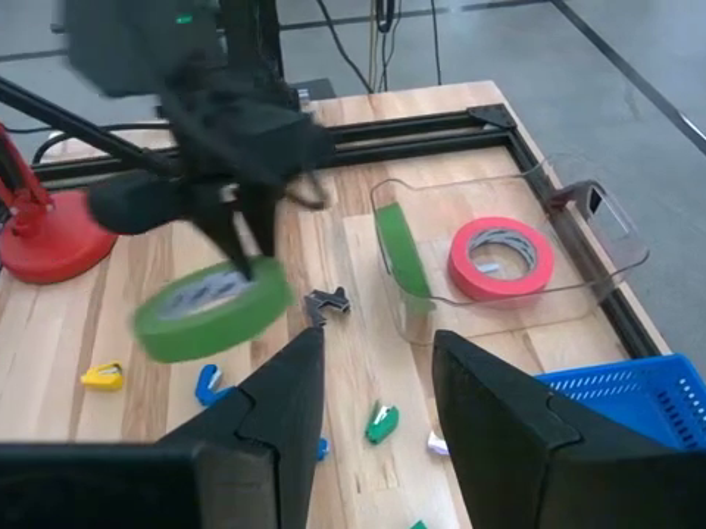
Camera-to-spot at pixel (x=380, y=138) range?
0.749 m.

depth check: the spot at pixel (x=446, y=215) vs the spot at pixel (x=33, y=144), which is farther
The spot at pixel (x=33, y=144).

i need the depth for the spot at pixel (x=555, y=163)
0.705 m.

Work out how far the spot at pixel (x=147, y=204) is from the spot at pixel (x=531, y=25).
3.128 m.

Which is the closer of the two, the spot at pixel (x=531, y=25) or the spot at pixel (x=533, y=281)?
The spot at pixel (x=533, y=281).

